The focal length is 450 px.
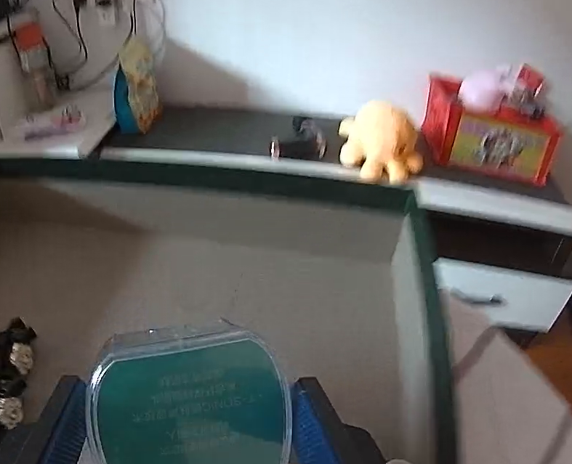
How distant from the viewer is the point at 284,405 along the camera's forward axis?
0.378ft

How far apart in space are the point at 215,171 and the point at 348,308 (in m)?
0.104

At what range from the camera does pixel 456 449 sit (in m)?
0.127

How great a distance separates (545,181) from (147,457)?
121.0 centimetres

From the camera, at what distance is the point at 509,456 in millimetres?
174

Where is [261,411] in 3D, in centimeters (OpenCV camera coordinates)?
(-0.5, 4.7, 11.2)

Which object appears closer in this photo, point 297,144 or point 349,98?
point 297,144

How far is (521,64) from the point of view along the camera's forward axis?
106.1 centimetres

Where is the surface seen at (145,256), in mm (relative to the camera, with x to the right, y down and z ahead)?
(-83, 14, 256)

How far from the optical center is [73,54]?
110.4 cm

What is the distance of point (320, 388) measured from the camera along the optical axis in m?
0.109

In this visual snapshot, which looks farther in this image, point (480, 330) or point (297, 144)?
point (297, 144)

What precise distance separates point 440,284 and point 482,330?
7.3 centimetres

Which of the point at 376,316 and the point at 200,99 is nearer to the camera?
the point at 376,316

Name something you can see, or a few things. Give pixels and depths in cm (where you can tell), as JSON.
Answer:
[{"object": "clear teal-lined case", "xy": [191, 436]}, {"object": "grey tray", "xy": [405, 244], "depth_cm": 24.1}, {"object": "hair clip", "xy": [9, 388], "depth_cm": 16.3}]

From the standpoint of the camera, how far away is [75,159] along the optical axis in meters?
0.245

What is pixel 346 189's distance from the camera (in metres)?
0.245

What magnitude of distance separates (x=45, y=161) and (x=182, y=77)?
1014mm
